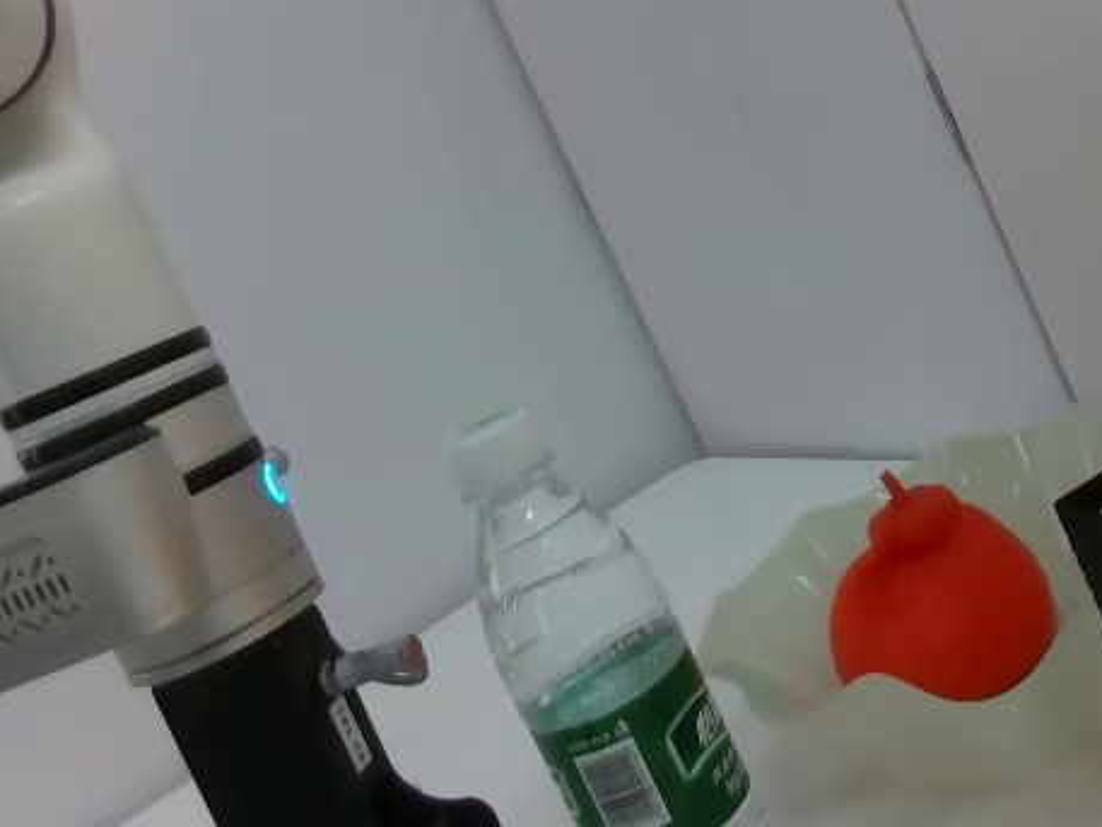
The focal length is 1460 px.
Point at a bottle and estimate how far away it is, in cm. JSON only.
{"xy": [599, 659], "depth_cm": 47.0}
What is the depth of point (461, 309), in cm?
98.4
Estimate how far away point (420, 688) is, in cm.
83.4
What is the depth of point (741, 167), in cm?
84.5
